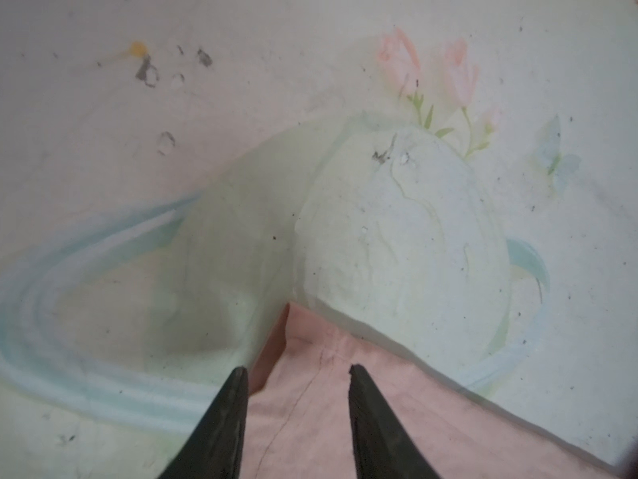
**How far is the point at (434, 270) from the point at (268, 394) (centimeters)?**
around 10.0 cm

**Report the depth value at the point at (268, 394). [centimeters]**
around 11.5 cm

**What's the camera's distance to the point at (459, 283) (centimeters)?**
around 15.6 cm

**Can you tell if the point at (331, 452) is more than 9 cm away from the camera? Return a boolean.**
true

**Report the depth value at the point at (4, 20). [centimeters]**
around 6.9 cm

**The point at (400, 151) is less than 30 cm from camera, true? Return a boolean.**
true

